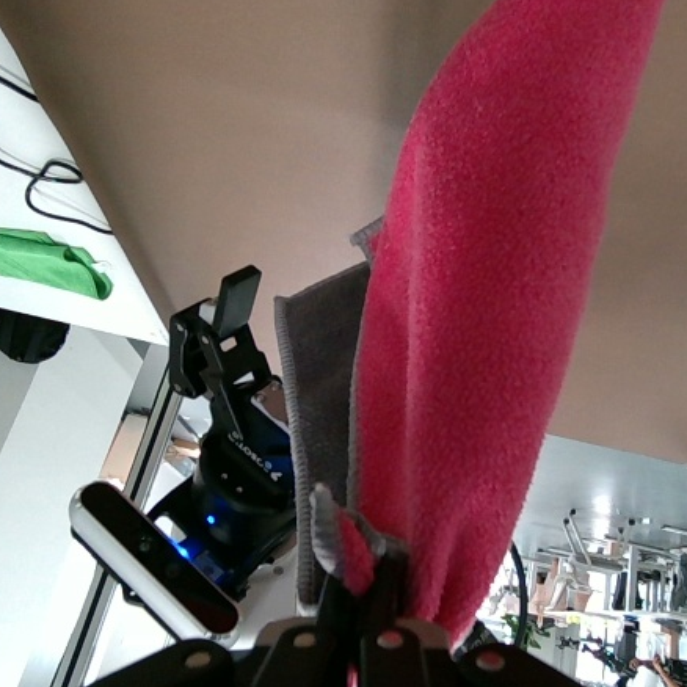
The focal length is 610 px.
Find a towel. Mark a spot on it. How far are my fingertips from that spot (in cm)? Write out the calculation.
Where the fingertips would meet: pixel (367, 593), depth ≈ 16.4 cm
Towel: pixel (497, 308), depth ≈ 16.0 cm
Forward = object depth - fingertip depth = 16.0 - 16.4 = -0.4 cm
Right of the fingertips ≈ 3.5 cm
Down from the fingertips ≈ -7.7 cm
Straight-line distance = √(forward² + right² + down²) = √((-0.4)² + 3.5² + (-7.7)²) = 8.5 cm
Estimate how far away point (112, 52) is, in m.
0.566
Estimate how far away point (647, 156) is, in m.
0.555
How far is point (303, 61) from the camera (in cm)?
53.4
